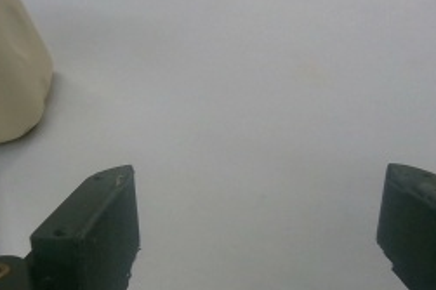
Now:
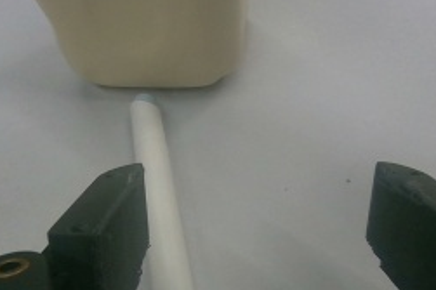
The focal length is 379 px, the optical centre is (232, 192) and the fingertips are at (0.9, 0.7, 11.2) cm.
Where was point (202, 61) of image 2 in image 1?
[3, 120]
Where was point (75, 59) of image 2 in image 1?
out of view
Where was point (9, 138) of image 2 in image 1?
out of view
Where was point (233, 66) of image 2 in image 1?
[40, 116]
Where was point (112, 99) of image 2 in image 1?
out of view
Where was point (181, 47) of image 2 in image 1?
out of view
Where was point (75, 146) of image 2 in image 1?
out of view
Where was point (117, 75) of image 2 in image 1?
out of view
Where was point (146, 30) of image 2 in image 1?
out of view
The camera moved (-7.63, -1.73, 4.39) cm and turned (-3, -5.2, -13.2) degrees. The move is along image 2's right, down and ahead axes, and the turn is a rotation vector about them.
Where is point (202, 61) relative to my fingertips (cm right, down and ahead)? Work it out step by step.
Match in image 1: (3, 120)
Lens distortion: small
Without the rotation = (3, 120) rotated by (3, 5.2, 13.2) degrees = (68, 58)
Shift in x = 68 - 202 = -134 px
Pixels from centre = 68 - 232 = -164 px
Depth = (focal length * move right - pixels from centre * move ahead) / shift = (379 * (-7.63) - (-164) * 4.39) / (-134) = (-2891.77 - (-719.96)) / (-134) = -2171.81 / (-134) = 16.2 cm
Right of the camera = (x - centre x) * depth / focal length = (202 - 232) * 16.2 / 379 = -1.3 cm
Down from the camera = (y - centre y) * depth / focal length = (61 - 192) * 16.2 / 379 = -5.6 cm
Offset = (right, down, depth) - fingertips = (-1.3, -5.6, 16.2) - (0.9, 0.7, 11.2) = (-2.2, -6.3, 5.0) cm
Would the fingertips close on that exact spot? no
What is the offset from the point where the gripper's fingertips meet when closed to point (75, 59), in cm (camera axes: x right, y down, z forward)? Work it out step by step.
Match in image 1: out of view, so can't triangulate
Estimated depth ≈ 16.4 cm
Right of the camera = (x - centre x) * depth / focal length = (75 - 232) * 16.4 / 379 = -6.8 cm
Down from the camera = (y - centre y) * depth / focal length = (59 - 192) * 16.4 / 379 = -5.8 cm
Offset = (right, down, depth) - fingertips = (-6.8, -5.8, 16.4) - (0.9, 0.7, 11.2) = (-7.7, -6.5, 5.2) cm
Would the fingertips close on that exact spot? no
